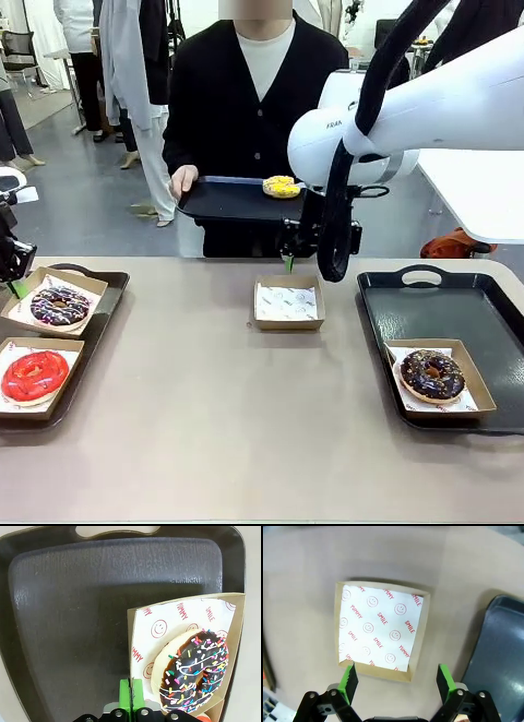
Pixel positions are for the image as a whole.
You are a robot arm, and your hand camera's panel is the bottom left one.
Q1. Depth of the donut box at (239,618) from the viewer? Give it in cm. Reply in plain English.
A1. Somewhere near 18.7 centimetres.

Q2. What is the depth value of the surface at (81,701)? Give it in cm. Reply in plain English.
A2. About 23.8 centimetres from the camera.

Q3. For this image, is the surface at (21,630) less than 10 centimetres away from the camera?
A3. Nope

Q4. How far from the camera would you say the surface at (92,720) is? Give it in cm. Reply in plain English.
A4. It's about 9.0 centimetres away.

